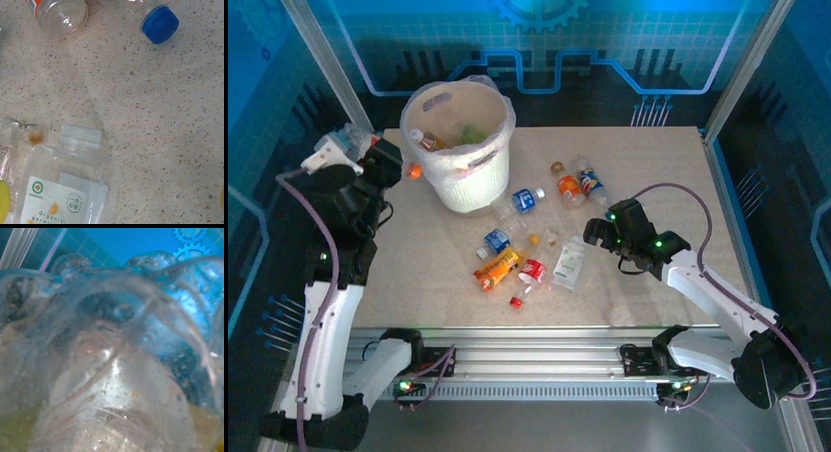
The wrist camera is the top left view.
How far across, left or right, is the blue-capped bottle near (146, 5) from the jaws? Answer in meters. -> right by 0.030
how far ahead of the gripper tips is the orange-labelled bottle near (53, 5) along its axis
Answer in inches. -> 6.8
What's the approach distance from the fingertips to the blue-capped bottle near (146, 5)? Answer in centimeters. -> 15.0
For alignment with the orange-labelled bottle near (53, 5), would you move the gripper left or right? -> left
